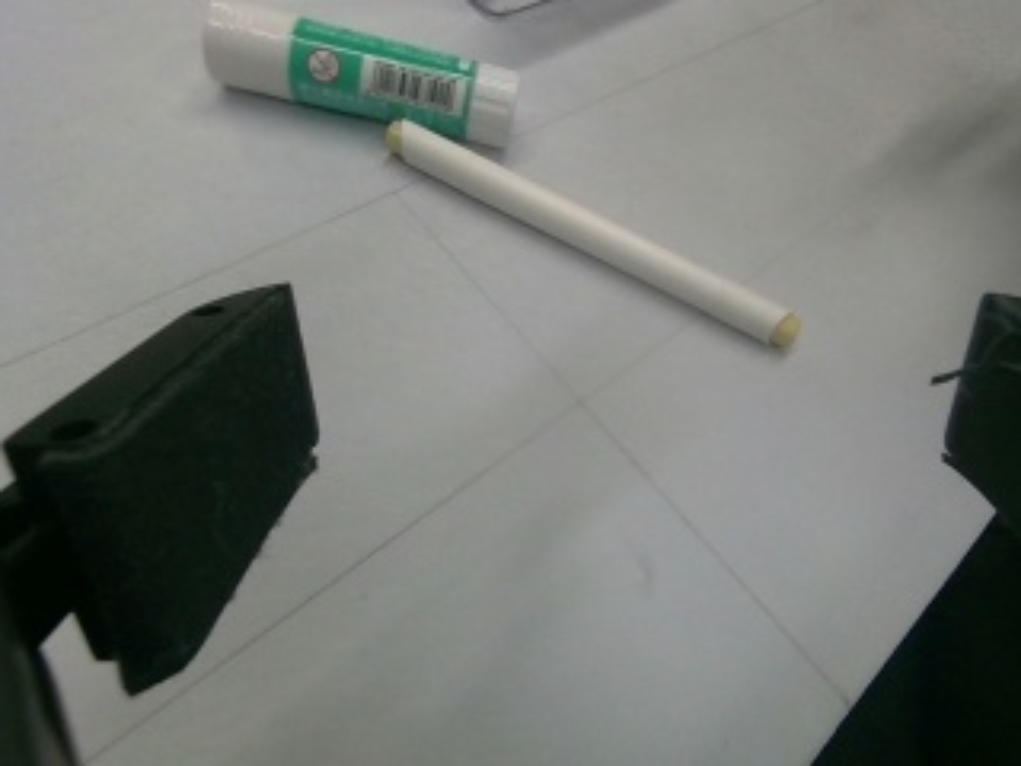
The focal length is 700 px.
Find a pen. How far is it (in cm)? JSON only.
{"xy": [595, 237], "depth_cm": 22.4}
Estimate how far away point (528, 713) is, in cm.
16.0
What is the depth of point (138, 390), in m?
0.066
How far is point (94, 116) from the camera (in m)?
0.210
